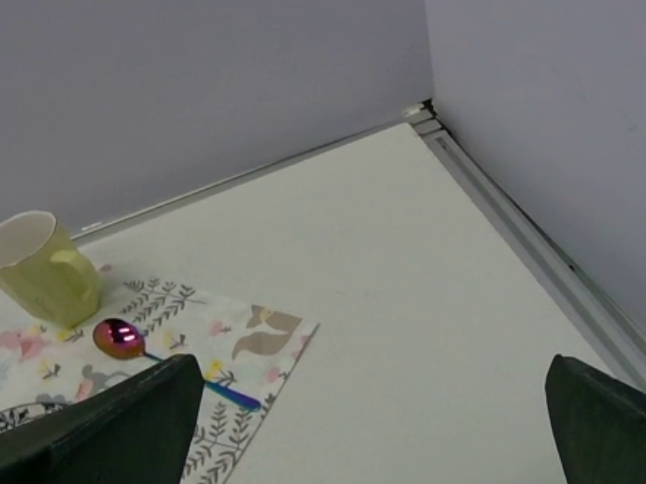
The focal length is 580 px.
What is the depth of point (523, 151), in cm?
61.5
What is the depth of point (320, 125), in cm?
77.5
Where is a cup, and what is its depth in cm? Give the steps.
Position in the image: (37, 267)
Edge pixels: (0, 223), (82, 321)
Size in the image = √((82 − 0)² + (321 − 223)²) = 128 px
True size ≈ 12.6 cm
Depth = focal length × true size / size in the image = 580 × 12.6 / 128 = 57.1 cm
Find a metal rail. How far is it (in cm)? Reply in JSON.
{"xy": [551, 253], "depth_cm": 58.5}
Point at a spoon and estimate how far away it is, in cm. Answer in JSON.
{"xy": [125, 338], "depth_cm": 58.5}
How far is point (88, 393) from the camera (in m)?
0.559
